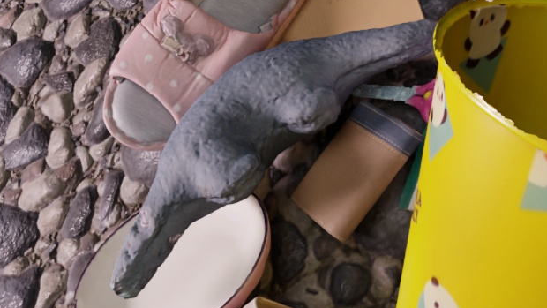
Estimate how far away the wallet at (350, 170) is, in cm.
70.9
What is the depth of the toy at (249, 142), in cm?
71.8
